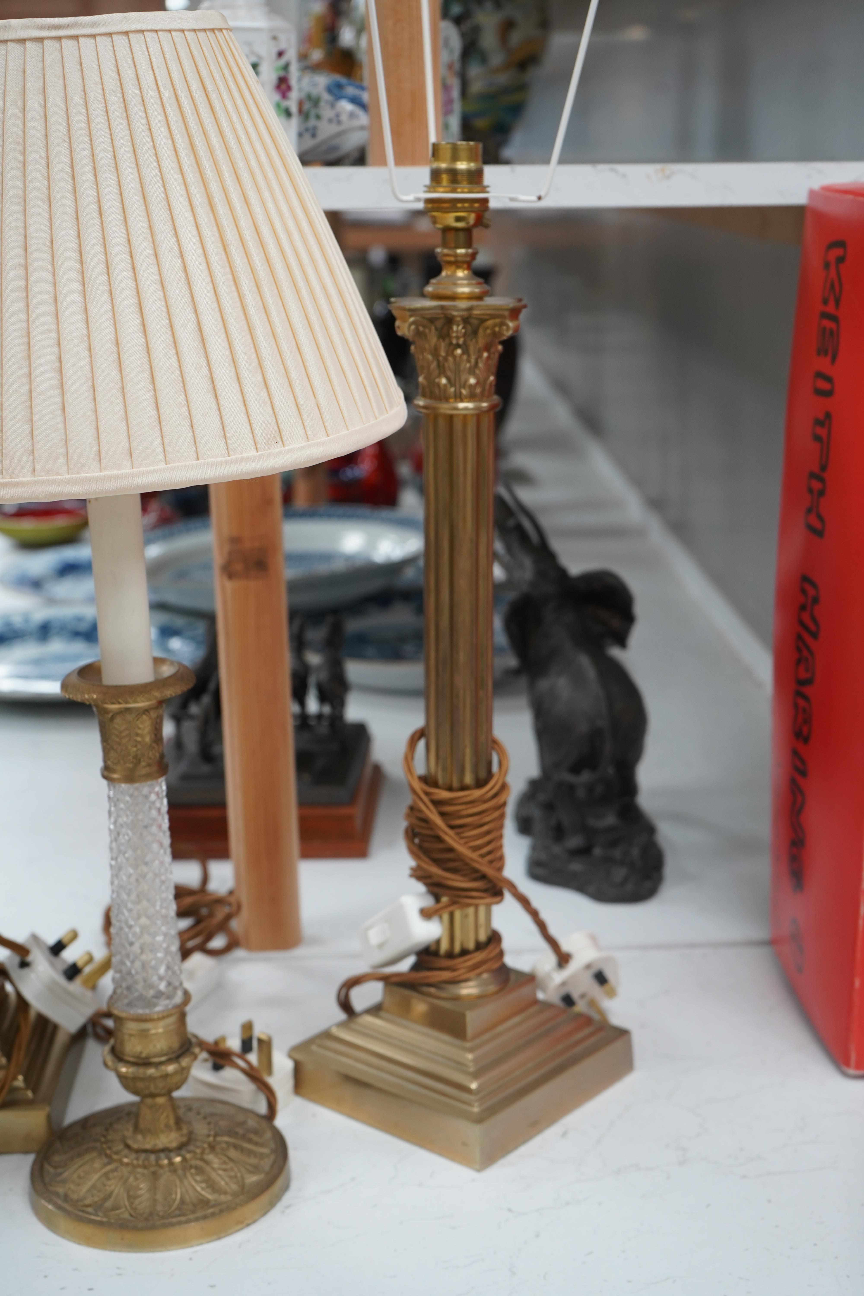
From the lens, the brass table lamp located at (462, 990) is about 1.101 m away.
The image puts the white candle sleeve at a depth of 0.972 m.
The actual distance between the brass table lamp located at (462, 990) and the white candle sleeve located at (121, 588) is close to 0.276 m.
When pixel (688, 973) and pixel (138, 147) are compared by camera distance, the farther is pixel (688, 973).
